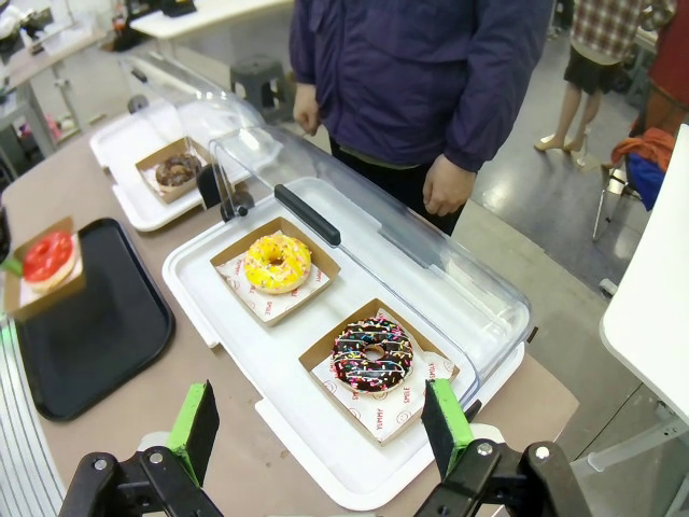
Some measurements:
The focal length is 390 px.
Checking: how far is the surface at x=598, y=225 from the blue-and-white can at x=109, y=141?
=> No blue-and-white can visible.
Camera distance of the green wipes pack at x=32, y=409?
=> Not in this picture.
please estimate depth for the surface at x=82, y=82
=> 2.689 m.
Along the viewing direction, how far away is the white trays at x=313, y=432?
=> 0.414 m.
